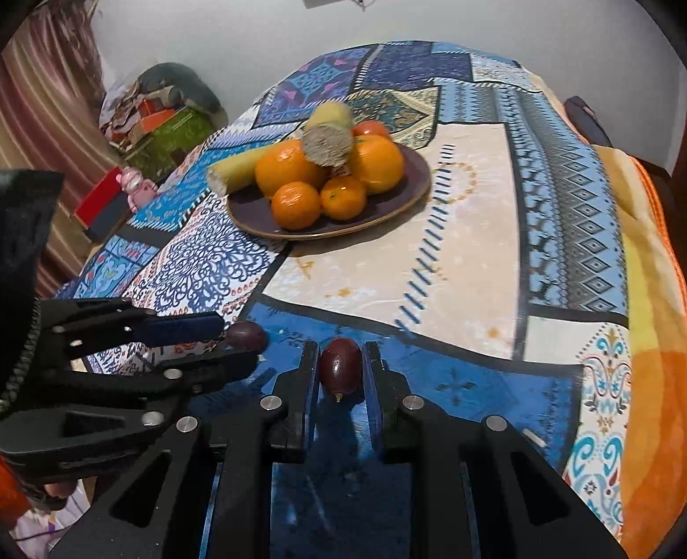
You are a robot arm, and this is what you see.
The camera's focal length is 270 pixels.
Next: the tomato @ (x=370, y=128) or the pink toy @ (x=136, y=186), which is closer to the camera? the tomato
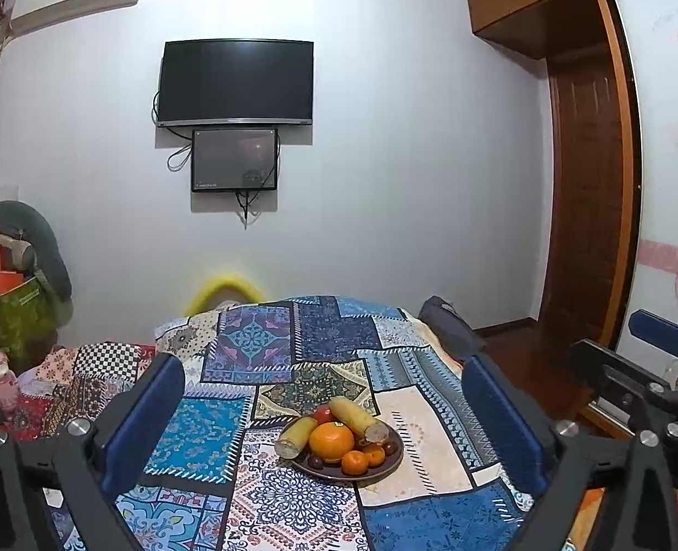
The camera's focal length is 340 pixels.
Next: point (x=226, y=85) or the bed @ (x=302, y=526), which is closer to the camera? the bed @ (x=302, y=526)
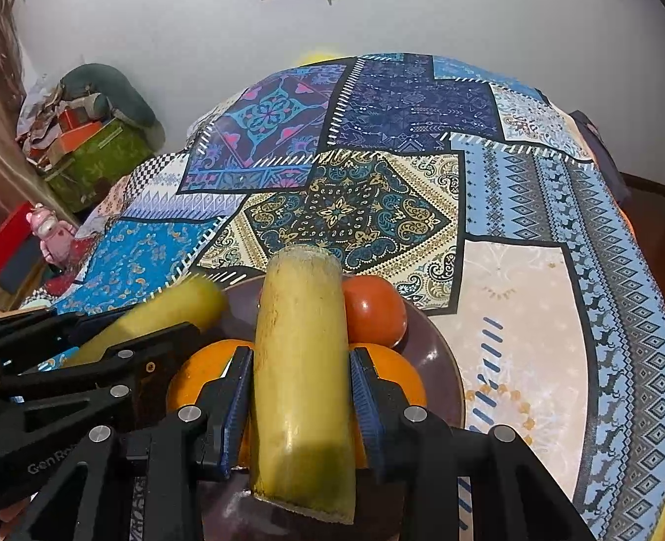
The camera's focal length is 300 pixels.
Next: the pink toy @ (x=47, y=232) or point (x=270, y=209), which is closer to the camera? point (x=270, y=209)
